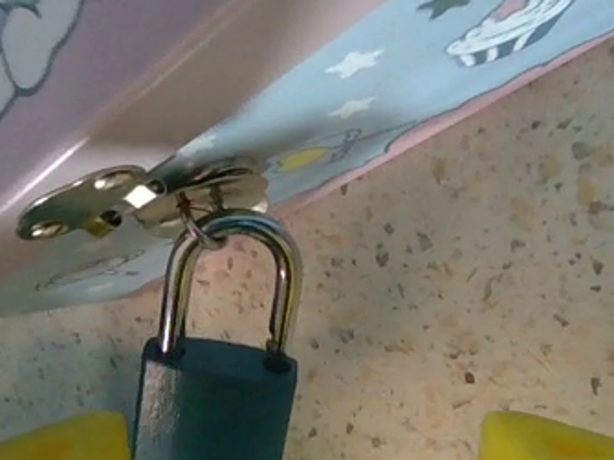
[request] Which of the silver shackle at <235, 222> or the dark padlock at <213, 405> sits with a smaller gap to the image's lower border?
A) the silver shackle
B) the dark padlock
[reply] B) the dark padlock
[request] Which direction of camera yaw, left or right, would bring the dark padlock at <213, 405> closer to the middle of the image?
A) right
B) left
[reply] B) left
